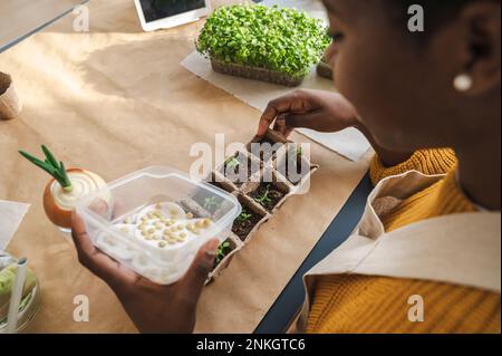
> Would a 5cm slot accommodate the seedling tray seen at 257,190 widthwise? Write 1 for yes and 0 for no.
0
> I'd like the distance from the camera to the white paper sheet seen at 270,92. Report lengths in cm. Tell me briefly.
Approximately 84.4cm.
> Which is farther from the spot the photo was taken from, the green sprout seen at 264,38 or the knitted sleeve seen at 416,164? Tell me briefly.
The green sprout.
> what is distance of the clear plastic container to the camera
Report lengths in cm. Tell me briefly.
Looks like 60.5cm.
> The clear plastic container — how wide is it in reality? Report lengths in cm. Tell me briefly.
It measures about 12.1cm.
